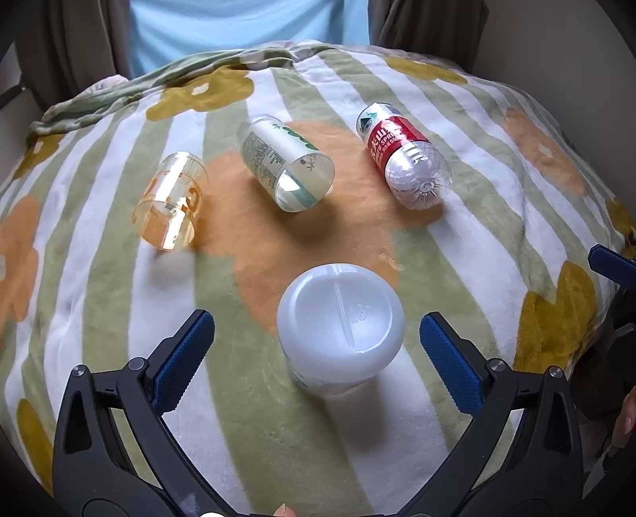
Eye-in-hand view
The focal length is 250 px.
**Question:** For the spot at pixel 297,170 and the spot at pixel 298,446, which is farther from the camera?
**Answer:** The farther one is the spot at pixel 297,170.

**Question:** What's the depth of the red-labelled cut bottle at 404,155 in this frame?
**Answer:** Around 19.8 centimeters.

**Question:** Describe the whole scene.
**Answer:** An open two-jawed gripper with blue pads reaches toward a white, round-topped container on a green-and-white striped cover with orange and yellow flowers. Behind it lie an amber-tinted clear cup, a clear cylinder with green print, and a clear plastic piece with a red label. Dark curtains and a light blue area are visible at the back.

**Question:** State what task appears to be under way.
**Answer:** Picking up a white container

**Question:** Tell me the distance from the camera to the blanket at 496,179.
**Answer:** Approximately 24.2 centimeters.

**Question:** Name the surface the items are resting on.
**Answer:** A striped, floral blanket

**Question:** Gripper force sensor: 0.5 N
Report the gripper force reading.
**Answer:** The gripper force reading is 0.5 N.

